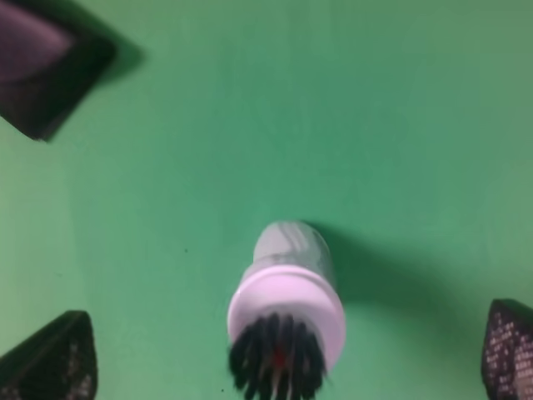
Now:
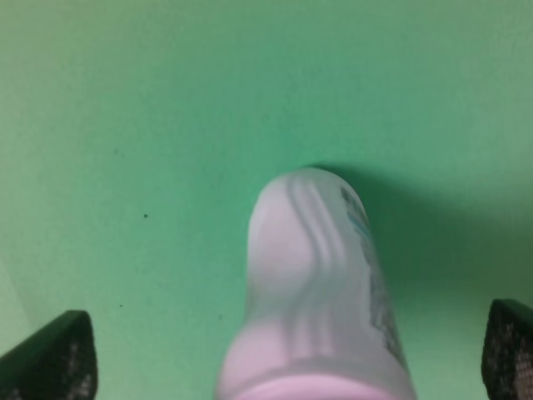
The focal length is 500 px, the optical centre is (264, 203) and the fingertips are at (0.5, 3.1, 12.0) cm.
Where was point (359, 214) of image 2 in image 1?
[325, 246]
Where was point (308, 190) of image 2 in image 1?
[292, 226]
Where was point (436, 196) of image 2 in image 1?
[376, 246]
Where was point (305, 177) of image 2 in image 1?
[293, 222]
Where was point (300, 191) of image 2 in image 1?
[289, 226]
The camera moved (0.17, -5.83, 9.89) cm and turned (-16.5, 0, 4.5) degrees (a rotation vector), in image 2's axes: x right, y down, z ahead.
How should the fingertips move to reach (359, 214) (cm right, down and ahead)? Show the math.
In image 1: (325, 246)
Lens distortion: small
Corrected for the turn = (325, 246) rotated by (16.5, 0, -4.5) degrees = (324, 96)
Shift in y = 96 - 214 = -118 px
Pixels from centre = 96 - 203 = -107 px
Depth = (focal length × move down - pixels from centre × move ahead) / shift = (500 × (-5.83) - (-107) × 9.89) / (-118) = (-2915 - (-1058.23)) / (-118) = -1856.77 / (-118) = 15.7 cm
Right of the camera = (x - centre x) × depth / focal length = (359 - 264) × 15.7 / 500 = 3.0 cm
Down from the camera = (y - centre y) × depth / focal length = (214 - 203) × 15.7 / 500 = 0.3 cm
Offset = (right, down, depth) - fingertips = (3.0, 0.3, 15.7) - (0.5, 3.1, 12.0) = (2.5, -2.8, 3.7) cm
Between the fingers? no
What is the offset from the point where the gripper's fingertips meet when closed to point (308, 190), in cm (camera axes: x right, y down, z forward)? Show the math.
In image 1: (292, 226)
Lens distortion: small
Corrected for the turn = (292, 226) rotated by (16.5, 0, -4.5) degrees = (289, 77)
Shift in y = 77 - 190 = -113 px
Pixels from centre = 77 - 203 = -126 px
Depth = (focal length × move down - pixels from centre × move ahead) / shift = (500 × (-5.83) - (-126) × 9.89) / (-113) = (-2915 - (-1246.14)) / (-113) = -1668.86 / (-113) = 14.8 cm
Right of the camera = (x - centre x) × depth / focal length = (308 - 264) × 14.8 / 500 = 1.3 cm
Down from the camera = (y - centre y) × depth / focal length = (190 - 203) × 14.8 / 500 = -0.4 cm
Offset = (right, down, depth) - fingertips = (1.3, -0.4, 14.8) - (0.5, 3.1, 12.0) = (0.8, -3.5, 2.8) cm
Between the fingers? no
